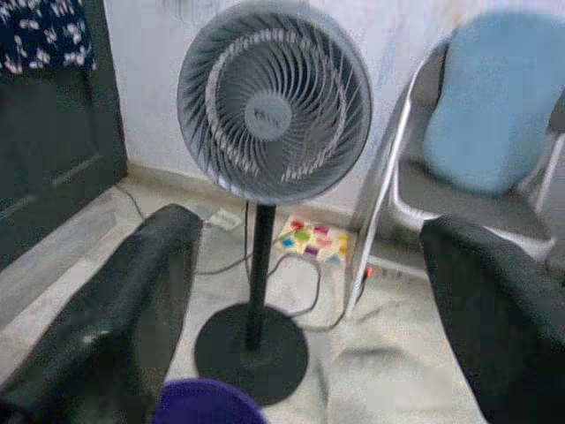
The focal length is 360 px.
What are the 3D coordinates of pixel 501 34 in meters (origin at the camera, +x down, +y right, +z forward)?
(-0.426, 0.532, 0.865)

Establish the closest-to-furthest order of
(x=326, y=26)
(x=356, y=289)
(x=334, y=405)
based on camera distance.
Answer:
(x=326, y=26)
(x=334, y=405)
(x=356, y=289)

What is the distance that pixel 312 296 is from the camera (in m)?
1.06

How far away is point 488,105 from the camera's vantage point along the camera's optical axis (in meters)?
0.89

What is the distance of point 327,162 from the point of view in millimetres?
490

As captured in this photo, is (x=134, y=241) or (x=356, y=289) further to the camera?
(x=356, y=289)

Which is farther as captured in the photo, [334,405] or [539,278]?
[334,405]

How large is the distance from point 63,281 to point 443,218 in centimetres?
113.3

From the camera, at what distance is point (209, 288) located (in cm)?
104.1

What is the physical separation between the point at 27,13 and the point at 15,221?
0.54m

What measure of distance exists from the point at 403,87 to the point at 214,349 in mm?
901

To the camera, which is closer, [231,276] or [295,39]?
[295,39]

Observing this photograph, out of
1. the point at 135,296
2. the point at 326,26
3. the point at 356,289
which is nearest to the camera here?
the point at 135,296

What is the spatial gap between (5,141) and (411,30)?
1.13 m

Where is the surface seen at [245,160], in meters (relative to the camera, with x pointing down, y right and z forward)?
(-0.071, -0.053, 0.512)

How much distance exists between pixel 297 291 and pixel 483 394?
1.01m

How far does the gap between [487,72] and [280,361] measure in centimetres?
87.1

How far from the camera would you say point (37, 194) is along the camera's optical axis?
1.06 meters

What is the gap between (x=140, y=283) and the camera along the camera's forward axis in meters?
0.06

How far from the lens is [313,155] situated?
49.1cm

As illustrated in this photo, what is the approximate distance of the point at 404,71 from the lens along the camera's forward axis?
3.407ft

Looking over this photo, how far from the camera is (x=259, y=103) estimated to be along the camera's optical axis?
46.8 cm

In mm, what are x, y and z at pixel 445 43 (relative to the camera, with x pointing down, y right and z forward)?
(-445, 435, 951)
